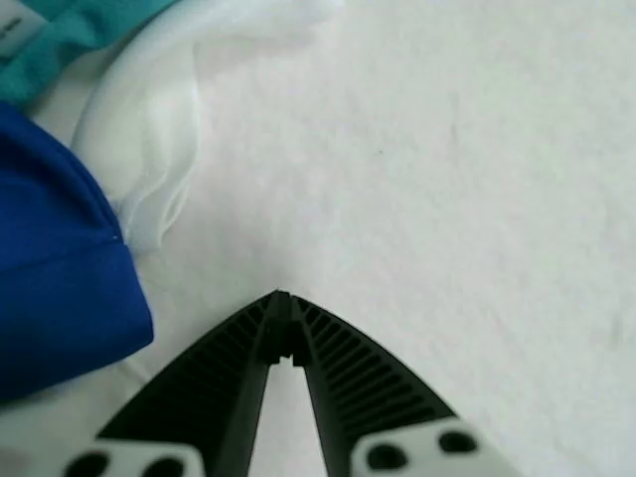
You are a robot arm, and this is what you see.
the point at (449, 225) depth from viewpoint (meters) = 0.144
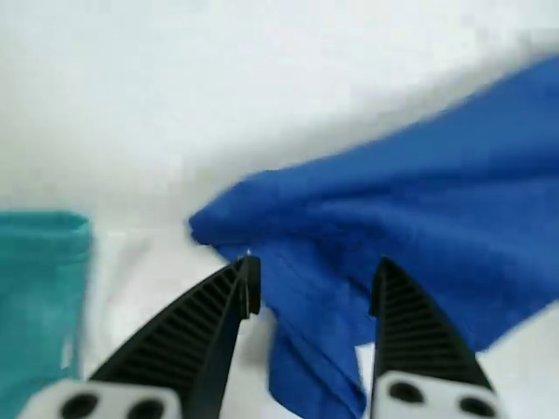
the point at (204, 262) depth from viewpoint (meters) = 0.189
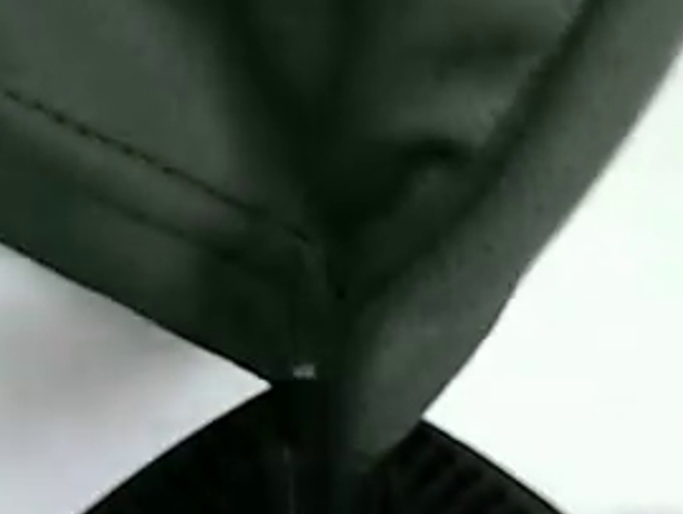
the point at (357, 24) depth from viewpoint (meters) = 0.116
